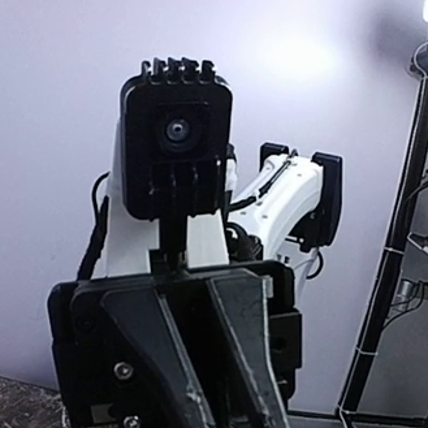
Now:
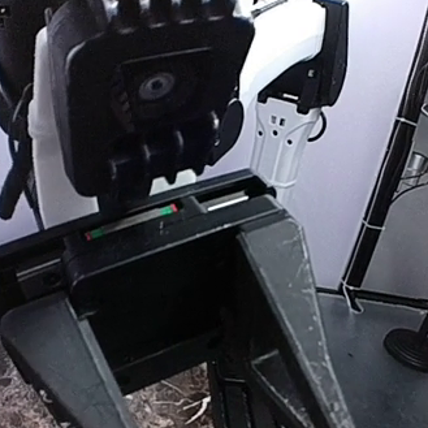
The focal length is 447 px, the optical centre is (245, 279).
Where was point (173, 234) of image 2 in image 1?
moved
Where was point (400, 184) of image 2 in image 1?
[390, 310]
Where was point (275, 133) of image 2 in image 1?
hidden
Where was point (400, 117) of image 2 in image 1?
[387, 247]
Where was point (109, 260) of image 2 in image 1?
moved
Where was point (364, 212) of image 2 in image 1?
[358, 340]
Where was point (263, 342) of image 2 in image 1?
moved
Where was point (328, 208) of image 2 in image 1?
[323, 338]
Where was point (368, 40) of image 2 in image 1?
[356, 176]
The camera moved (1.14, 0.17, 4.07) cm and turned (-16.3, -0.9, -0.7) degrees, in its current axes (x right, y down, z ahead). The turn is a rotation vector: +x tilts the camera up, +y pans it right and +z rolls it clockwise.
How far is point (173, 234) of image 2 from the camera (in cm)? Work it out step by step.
Same point in image 1: it moved, so can't triangulate
Depth by eye ≈ 12.9 cm
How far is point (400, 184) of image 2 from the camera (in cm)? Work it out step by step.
Same point in image 1: (390, 310)
Lens distortion: too large to triangulate
Depth by eye ≈ 76.4 cm
